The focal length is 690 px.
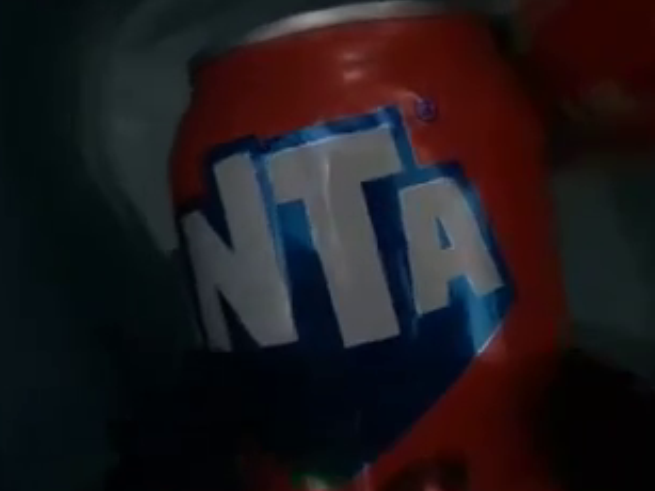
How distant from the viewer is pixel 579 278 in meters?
0.165

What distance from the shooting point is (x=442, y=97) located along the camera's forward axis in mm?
92

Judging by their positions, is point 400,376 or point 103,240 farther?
point 103,240

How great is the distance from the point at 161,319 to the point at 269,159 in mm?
80

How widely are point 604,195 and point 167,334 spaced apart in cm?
10.7

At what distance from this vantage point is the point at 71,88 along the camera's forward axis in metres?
0.155

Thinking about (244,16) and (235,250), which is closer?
(235,250)

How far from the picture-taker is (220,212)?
0.304ft

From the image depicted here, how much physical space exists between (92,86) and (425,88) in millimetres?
93

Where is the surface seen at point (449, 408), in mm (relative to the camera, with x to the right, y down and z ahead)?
(16, 21, 89)

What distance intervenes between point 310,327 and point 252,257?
0.012 meters

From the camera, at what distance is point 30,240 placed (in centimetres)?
15.5

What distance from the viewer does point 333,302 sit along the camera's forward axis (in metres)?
0.089

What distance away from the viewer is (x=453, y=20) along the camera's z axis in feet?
0.316

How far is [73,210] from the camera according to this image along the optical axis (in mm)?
156

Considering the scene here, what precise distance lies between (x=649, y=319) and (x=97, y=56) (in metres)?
0.143

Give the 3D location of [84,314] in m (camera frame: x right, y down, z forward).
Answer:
(-0.056, 0.016, 0.157)

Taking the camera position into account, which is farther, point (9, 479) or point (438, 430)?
point (9, 479)

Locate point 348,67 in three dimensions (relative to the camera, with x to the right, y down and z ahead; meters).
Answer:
(0.003, -0.023, 0.091)

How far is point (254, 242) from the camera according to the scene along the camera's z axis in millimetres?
91
